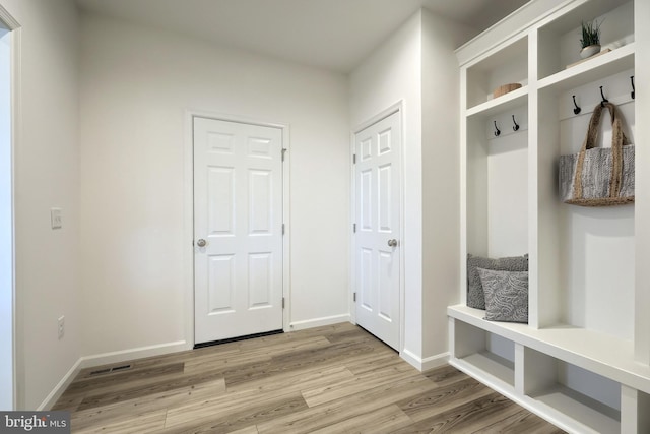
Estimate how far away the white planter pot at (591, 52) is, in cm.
154.7
